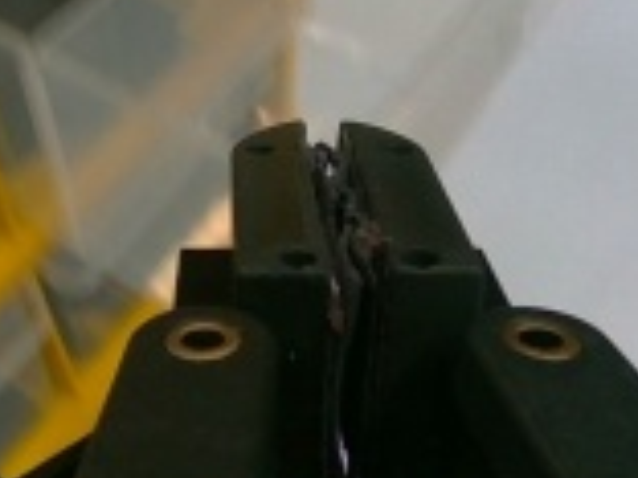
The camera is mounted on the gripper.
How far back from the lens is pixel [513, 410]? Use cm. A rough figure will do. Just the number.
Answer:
7
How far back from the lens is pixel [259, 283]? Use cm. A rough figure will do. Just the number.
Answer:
8
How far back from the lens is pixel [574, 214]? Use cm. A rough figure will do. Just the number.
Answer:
40
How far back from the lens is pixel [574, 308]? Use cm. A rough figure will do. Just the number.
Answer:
37
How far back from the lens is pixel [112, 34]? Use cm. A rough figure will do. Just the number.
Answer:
19
